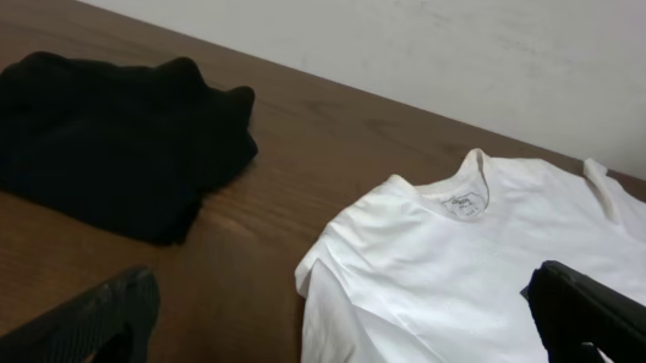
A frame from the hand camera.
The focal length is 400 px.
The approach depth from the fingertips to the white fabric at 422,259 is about 0.19 m.
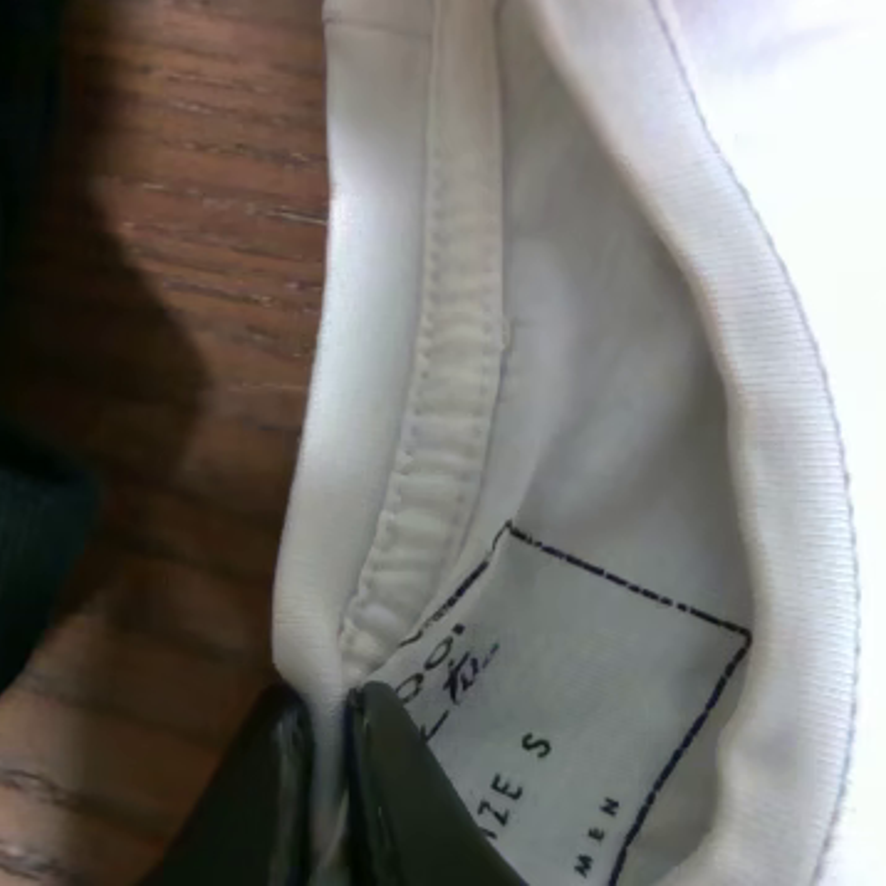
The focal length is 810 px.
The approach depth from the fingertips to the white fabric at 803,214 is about 0.03 m.
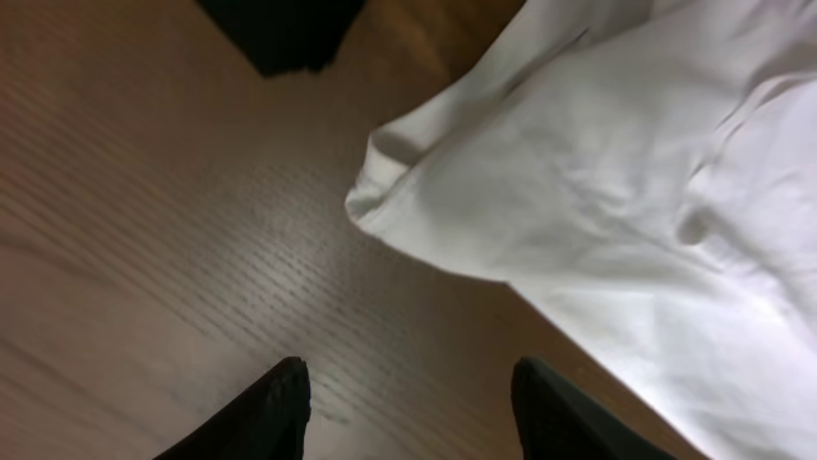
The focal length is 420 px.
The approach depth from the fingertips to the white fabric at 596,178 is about 0.12 m.
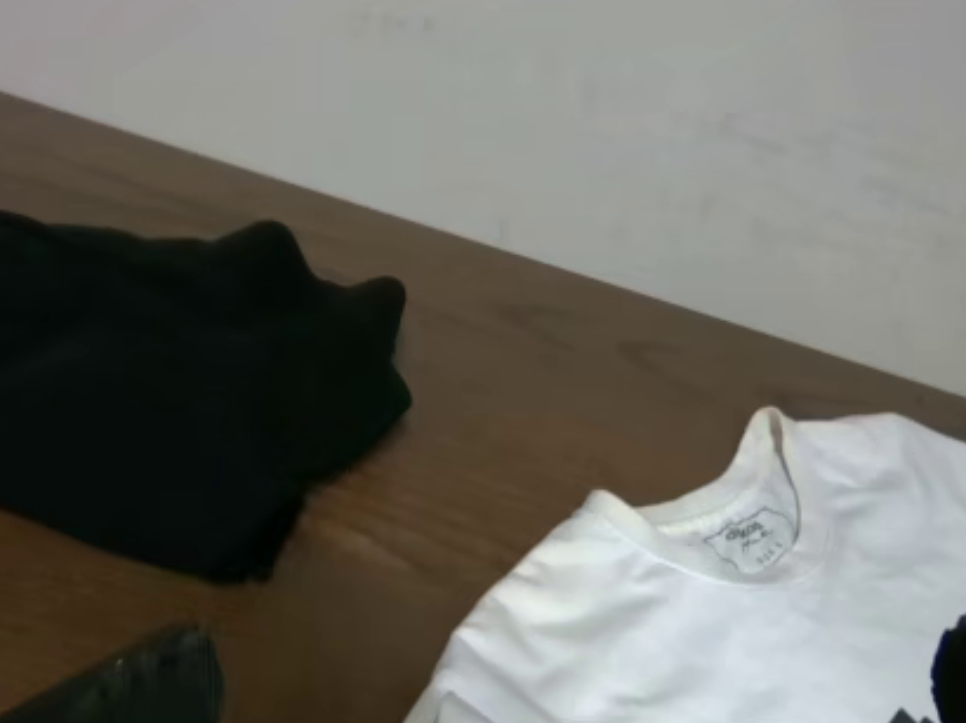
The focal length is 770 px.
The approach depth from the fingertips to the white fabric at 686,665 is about 0.16 m.
